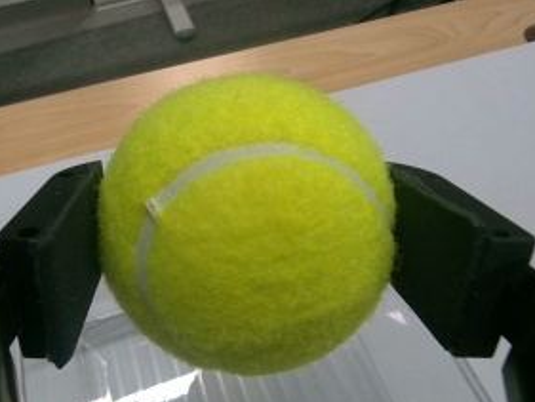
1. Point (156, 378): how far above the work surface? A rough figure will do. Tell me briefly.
Its height is 0 cm.
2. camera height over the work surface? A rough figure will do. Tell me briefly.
The camera is at 23 cm.
